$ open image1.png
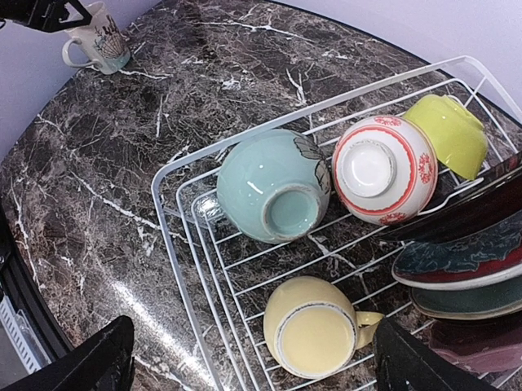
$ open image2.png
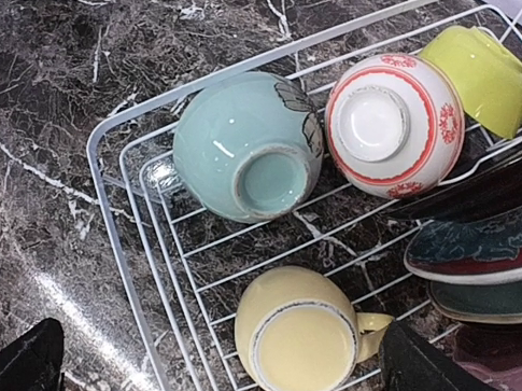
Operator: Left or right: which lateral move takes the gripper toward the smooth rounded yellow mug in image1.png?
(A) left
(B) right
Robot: B
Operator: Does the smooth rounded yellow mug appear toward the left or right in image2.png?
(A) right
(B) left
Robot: A
